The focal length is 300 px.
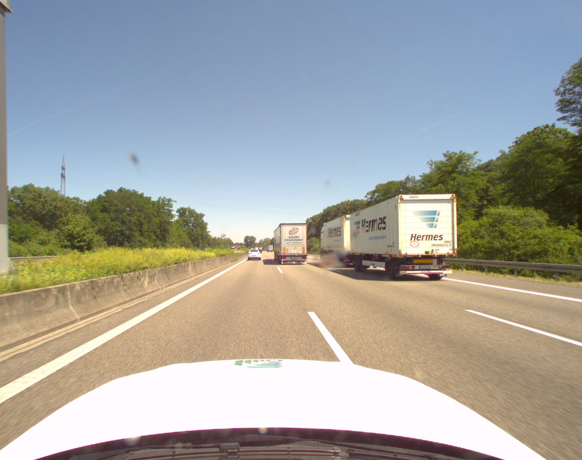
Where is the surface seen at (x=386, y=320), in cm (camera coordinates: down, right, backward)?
(186, 189, -632)

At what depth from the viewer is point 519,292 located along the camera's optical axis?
10486mm

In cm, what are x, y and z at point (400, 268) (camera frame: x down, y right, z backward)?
(172, 474, -1393)

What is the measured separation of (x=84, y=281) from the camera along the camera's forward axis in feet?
21.3

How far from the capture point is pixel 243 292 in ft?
34.0

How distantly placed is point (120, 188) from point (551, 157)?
7094 cm

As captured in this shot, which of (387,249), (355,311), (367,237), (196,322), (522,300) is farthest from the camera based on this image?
(367,237)

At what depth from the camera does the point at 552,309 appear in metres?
7.72

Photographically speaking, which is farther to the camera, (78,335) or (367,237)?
(367,237)

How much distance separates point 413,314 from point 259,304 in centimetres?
375

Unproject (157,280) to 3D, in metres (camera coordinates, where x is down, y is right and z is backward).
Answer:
(1.95, -5.28, -11.03)

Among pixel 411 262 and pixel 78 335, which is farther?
pixel 411 262

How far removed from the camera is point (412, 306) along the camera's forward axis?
7974 millimetres

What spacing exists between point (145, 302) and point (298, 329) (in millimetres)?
5213

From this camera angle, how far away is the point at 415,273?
1296 centimetres

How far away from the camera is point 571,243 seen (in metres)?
19.2

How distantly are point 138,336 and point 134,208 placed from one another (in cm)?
5752

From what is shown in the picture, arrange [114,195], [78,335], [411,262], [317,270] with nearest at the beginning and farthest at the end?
[78,335] → [411,262] → [317,270] → [114,195]

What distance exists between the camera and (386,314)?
692 cm

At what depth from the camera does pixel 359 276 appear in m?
16.2

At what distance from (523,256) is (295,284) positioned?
15470 mm

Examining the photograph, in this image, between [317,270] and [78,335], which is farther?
[317,270]

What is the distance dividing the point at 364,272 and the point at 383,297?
9.48 m
